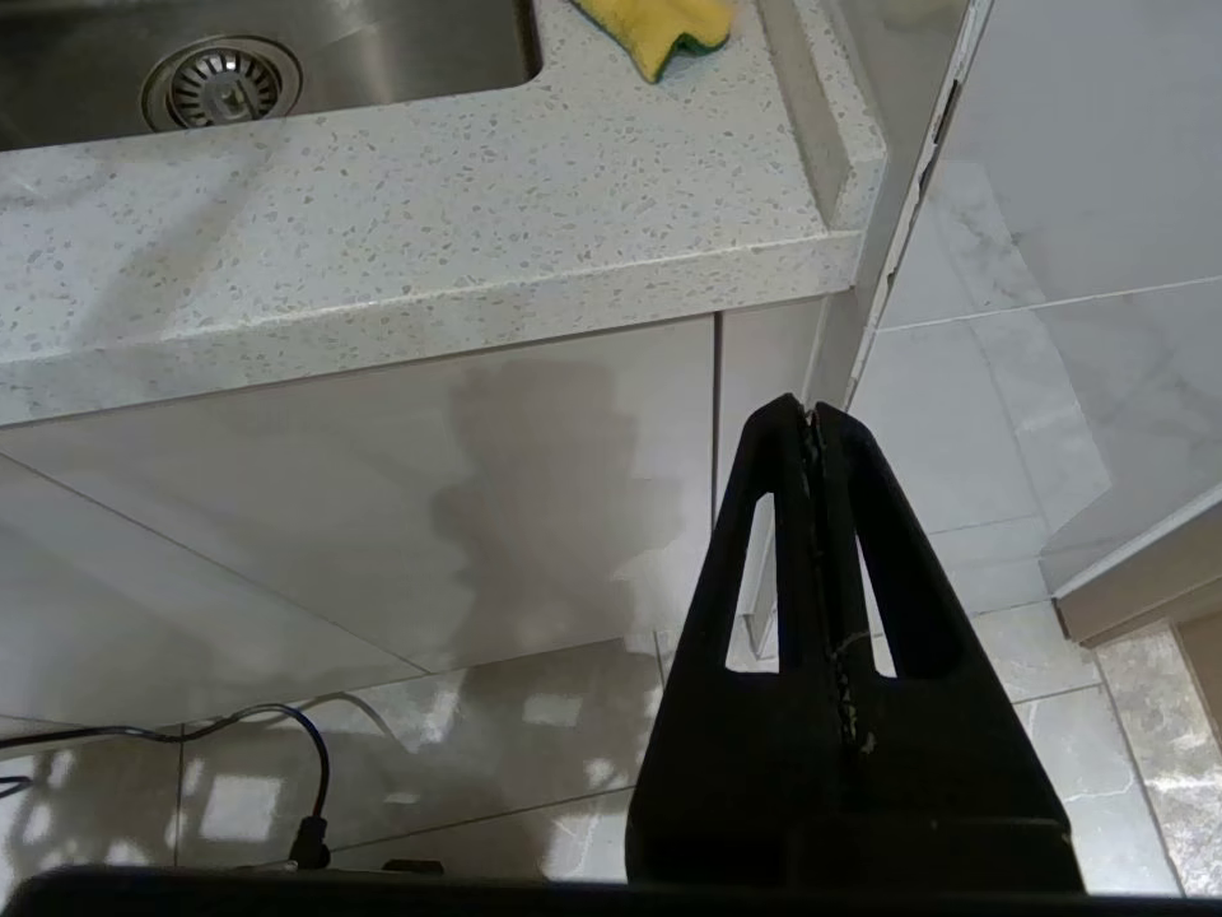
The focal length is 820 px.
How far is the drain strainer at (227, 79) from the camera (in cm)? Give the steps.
Real span: about 11.4 cm
Edge pixels: (144, 89), (299, 72)
Span in the image = sqrt((299 - 144)^2 + (89 - 72)^2) = 156 px
Distance = focal length * real span / span in the image = 820 * 11.4 / 156 = 59.9 cm
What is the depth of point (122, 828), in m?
1.17
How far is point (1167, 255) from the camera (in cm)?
38.2
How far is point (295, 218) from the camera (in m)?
0.32
